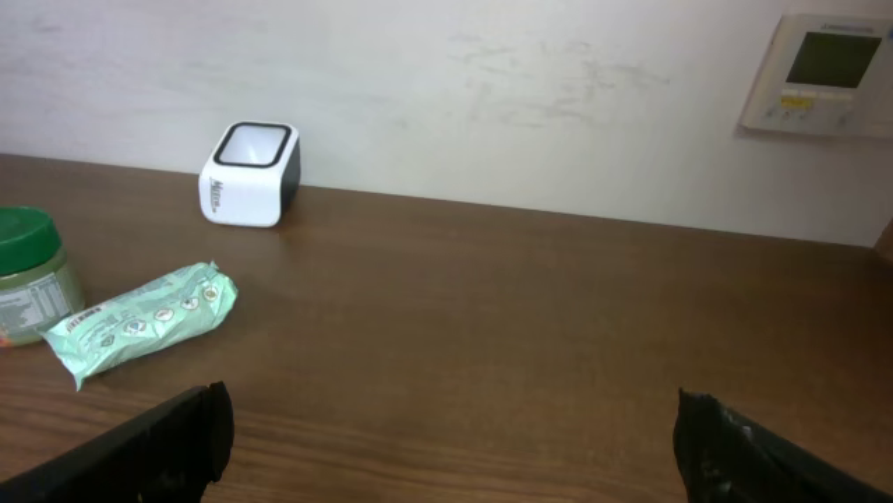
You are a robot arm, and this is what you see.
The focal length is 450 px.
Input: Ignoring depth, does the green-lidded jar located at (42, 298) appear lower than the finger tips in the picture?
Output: No.
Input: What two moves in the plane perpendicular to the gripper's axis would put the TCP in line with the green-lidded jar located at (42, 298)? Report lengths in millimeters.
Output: It's 288 mm to the left and 94 mm down in the gripper's frame.
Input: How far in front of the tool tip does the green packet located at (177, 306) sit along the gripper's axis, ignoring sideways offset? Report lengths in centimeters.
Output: About 21.3 cm, forward only.
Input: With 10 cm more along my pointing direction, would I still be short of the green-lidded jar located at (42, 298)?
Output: yes
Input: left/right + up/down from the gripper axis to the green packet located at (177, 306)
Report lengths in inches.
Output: The alignment correction needed for the green packet located at (177, 306) in gripper coordinates is 7.8 in to the left and 4.1 in down.
